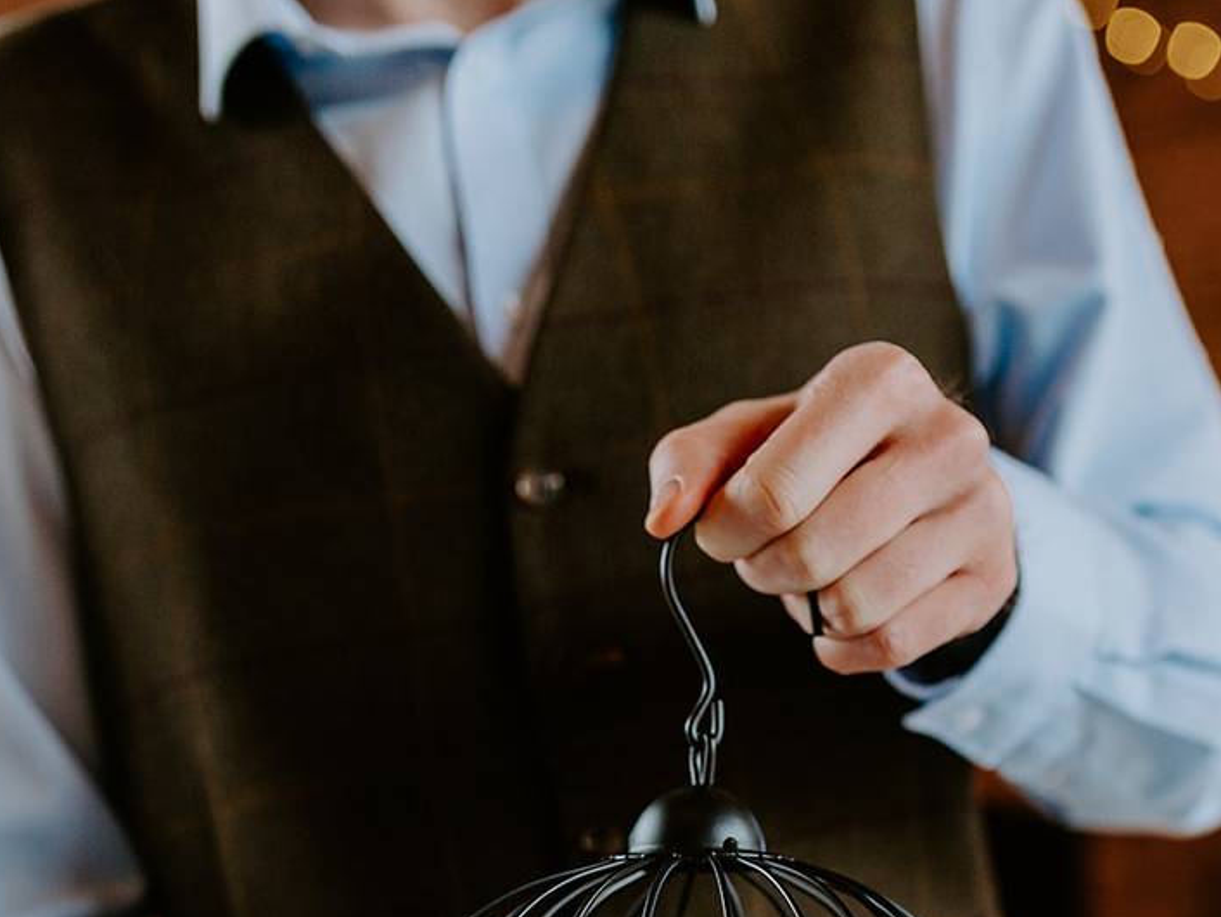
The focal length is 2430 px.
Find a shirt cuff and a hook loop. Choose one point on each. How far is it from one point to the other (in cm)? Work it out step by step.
Shirt cuff: at (1033, 628), depth ≈ 74.4 cm
Hook loop: at (706, 705), depth ≈ 59.3 cm
Gap in the image plane ≈ 10.3 cm
Depth gap = 74.4 - 59.3 = 15.1 cm
Straight-line distance = √(gap in the image plane² + depth gap²) = √(10.3² + 15.1²) = 18.3 cm
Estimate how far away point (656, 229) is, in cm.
81.5
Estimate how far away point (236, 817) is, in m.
0.849
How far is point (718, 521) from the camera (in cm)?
59.5
